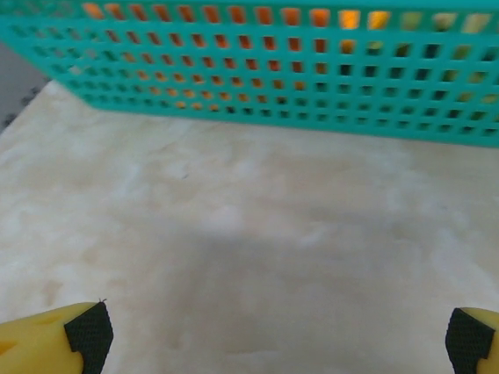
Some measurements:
In the wrist camera view, aligning the jaws with the teal basket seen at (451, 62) takes a move of 3 inches right and 2 inches up.
The remaining forward travel before the fingers are even with the teal basket is 3 inches.
